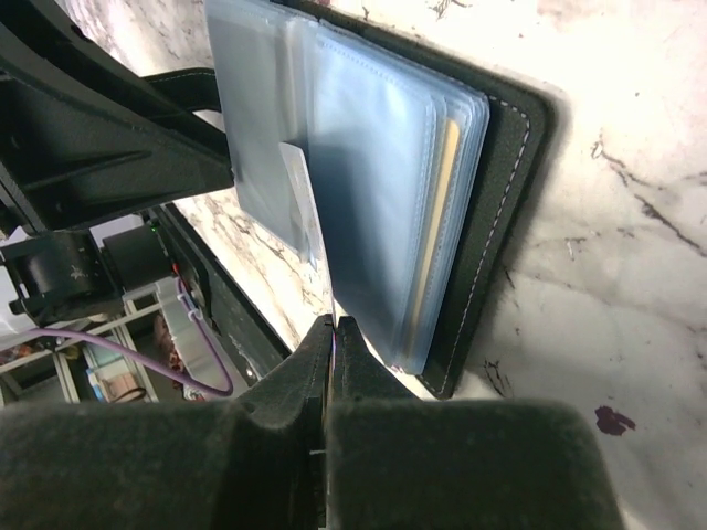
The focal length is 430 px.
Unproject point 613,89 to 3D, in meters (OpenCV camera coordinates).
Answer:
(0.044, -0.031, 0.074)

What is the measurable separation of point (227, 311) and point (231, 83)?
26.9 centimetres

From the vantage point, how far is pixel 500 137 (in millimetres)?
90

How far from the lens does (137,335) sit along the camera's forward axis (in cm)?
253.7

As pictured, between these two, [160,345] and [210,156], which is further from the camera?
[160,345]

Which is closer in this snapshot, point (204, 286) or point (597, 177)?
point (597, 177)

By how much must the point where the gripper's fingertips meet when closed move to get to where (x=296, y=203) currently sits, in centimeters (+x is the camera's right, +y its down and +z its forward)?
(-1.8, -4.5, 2.0)

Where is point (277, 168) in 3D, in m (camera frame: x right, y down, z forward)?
(-0.031, -0.039, 0.168)

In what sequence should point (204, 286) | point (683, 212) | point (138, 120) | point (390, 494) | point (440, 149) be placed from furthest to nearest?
1. point (204, 286)
2. point (138, 120)
3. point (440, 149)
4. point (683, 212)
5. point (390, 494)

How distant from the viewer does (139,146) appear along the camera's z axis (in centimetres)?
17.8

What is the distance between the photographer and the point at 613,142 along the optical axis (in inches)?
3.05

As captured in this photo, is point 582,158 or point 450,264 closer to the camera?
point 582,158

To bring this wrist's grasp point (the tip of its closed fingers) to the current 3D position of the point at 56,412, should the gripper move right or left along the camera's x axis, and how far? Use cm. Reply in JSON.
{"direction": "left", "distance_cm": 1.8}

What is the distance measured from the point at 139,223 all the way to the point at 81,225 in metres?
0.331

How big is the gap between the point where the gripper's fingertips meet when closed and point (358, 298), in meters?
0.012

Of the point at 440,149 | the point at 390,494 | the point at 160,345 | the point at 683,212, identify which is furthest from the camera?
the point at 160,345

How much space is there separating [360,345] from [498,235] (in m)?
0.044

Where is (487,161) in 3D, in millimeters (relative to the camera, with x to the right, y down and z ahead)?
(29, -23, 95)

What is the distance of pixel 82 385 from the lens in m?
2.313

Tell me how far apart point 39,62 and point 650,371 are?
20.9cm

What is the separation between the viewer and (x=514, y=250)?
0.344 ft

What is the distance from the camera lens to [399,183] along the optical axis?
0.357 feet

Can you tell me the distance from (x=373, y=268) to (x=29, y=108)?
0.467ft

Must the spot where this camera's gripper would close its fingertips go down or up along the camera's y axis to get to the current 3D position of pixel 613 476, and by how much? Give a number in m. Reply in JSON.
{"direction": "down", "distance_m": 0.033}

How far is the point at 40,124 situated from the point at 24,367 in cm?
278.8

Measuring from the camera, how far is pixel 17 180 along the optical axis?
164 mm

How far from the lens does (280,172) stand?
16.8 cm
